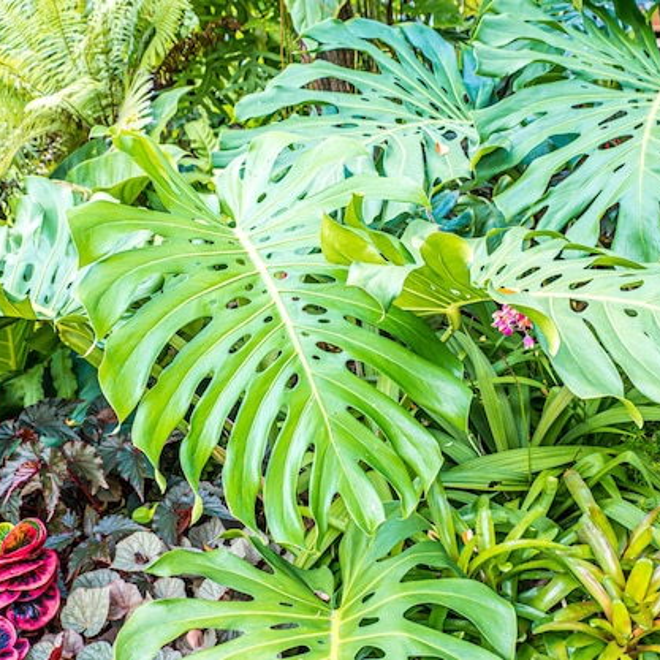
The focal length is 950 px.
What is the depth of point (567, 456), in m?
1.85
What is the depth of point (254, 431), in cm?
138.3
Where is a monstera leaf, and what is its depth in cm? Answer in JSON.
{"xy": [586, 309], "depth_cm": 143.1}
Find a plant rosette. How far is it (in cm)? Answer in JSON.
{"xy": [18, 575], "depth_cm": 160.9}
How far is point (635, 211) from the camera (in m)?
1.58
